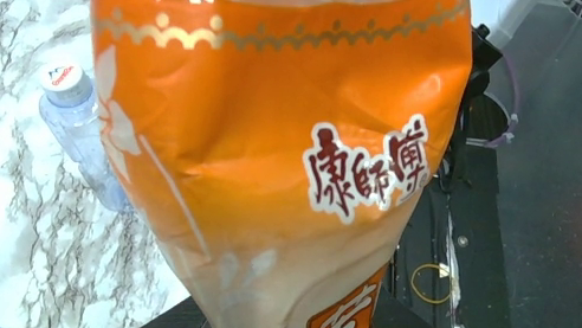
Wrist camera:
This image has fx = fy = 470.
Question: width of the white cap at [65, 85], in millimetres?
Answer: roughly 30 mm

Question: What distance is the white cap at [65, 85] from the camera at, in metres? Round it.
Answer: roughly 0.34 m

